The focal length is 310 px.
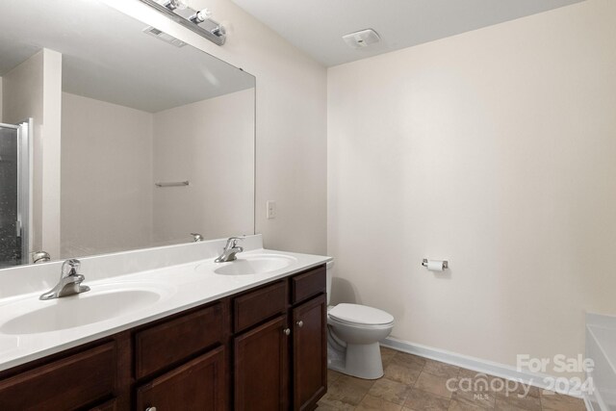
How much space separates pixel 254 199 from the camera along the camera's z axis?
6.66ft

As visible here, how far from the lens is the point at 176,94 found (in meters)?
1.63

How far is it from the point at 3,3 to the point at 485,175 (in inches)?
99.9

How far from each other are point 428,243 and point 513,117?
1006 millimetres

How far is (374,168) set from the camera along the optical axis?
2568 mm

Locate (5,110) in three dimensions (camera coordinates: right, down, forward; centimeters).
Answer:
(-101, -32, 105)

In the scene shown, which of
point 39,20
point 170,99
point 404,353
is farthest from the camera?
point 404,353

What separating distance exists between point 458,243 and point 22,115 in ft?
8.00

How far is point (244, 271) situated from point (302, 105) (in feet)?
4.65

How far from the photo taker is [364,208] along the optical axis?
262 centimetres

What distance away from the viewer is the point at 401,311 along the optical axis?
2463 millimetres

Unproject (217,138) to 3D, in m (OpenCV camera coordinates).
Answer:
(-0.53, -0.39, 1.83)

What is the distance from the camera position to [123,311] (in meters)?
1.14

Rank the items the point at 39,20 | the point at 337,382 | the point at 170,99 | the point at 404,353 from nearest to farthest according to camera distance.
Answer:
1. the point at 39,20
2. the point at 170,99
3. the point at 337,382
4. the point at 404,353

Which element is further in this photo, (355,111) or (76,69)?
(355,111)

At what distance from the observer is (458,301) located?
88.4 inches

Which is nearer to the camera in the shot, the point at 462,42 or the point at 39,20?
the point at 39,20

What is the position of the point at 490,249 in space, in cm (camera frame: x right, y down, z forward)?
(124, 30, 213)

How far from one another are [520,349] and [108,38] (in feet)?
9.41

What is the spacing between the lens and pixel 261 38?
2070 millimetres

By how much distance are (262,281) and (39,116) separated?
1.02 meters

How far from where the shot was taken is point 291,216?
2.36m

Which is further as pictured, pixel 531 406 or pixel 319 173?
pixel 319 173
